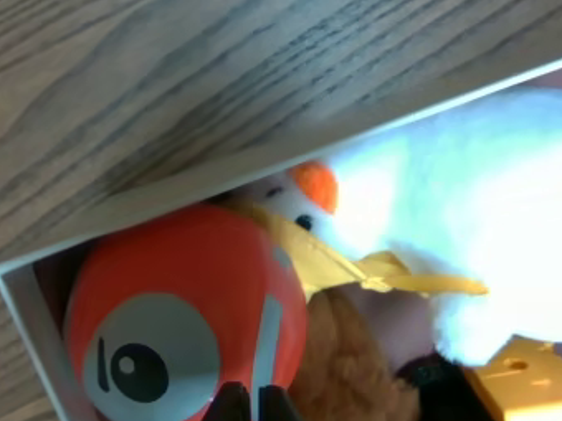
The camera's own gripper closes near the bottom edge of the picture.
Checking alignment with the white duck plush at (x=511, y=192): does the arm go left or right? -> right
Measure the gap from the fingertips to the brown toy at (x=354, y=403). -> 63 mm
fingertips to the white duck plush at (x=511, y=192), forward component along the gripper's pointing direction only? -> 55 mm
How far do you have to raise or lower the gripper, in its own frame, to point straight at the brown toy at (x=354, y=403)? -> 40 mm down
